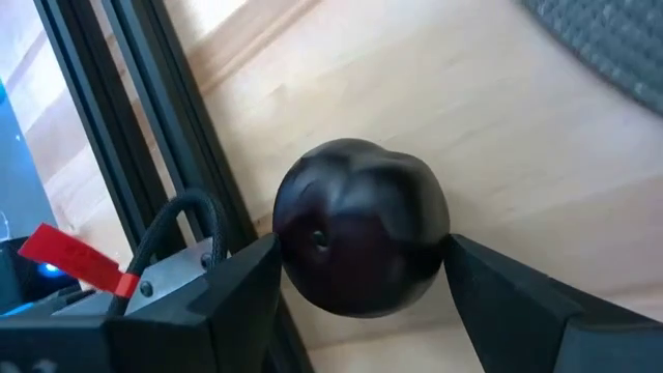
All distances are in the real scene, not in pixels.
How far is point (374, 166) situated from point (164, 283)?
11.6 centimetres

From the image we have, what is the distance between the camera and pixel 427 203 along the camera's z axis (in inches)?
3.80

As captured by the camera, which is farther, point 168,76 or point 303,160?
point 168,76

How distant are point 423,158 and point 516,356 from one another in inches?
2.77

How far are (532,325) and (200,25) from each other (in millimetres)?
174

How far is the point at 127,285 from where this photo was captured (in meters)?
0.139

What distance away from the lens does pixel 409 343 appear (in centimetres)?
13.6

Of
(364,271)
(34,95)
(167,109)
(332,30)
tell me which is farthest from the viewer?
(34,95)

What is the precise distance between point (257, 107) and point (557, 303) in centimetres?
13.1

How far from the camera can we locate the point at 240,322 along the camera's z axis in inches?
2.78

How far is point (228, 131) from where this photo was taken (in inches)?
6.30

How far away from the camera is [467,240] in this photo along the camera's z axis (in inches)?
3.91

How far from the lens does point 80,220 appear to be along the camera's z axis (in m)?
0.228

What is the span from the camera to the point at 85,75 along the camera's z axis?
7.11 inches

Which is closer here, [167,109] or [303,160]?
[303,160]

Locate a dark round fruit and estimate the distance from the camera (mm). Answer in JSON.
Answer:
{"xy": [361, 241], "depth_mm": 92}

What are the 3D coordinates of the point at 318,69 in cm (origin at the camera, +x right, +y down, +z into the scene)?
(-0.6, -4.9, 13.6)

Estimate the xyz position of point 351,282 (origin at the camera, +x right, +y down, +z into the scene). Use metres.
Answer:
(0.005, 0.026, 0.095)
